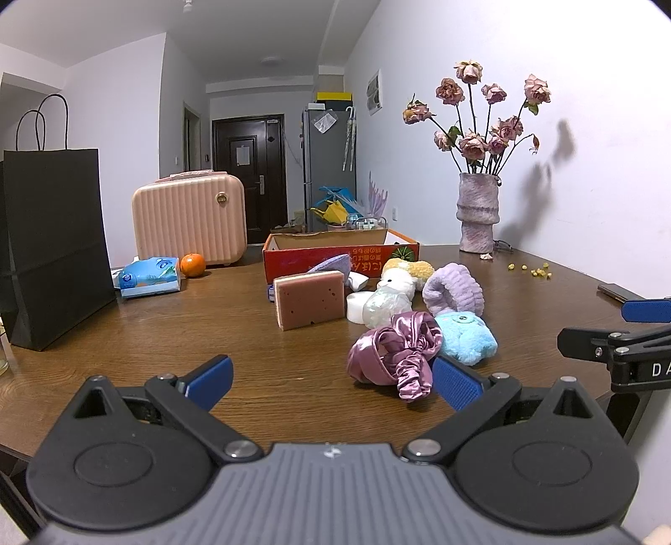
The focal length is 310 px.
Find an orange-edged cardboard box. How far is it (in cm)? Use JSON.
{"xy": [287, 254], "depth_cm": 61.6}
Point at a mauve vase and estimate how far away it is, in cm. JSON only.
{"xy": [478, 190], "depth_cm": 80.6}
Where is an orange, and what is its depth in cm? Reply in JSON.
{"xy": [192, 266], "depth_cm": 68.4}
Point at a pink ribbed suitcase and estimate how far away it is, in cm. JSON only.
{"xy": [189, 212], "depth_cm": 71.7}
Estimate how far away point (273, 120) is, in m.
4.492
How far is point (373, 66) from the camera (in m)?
2.222
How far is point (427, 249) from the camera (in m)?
0.926
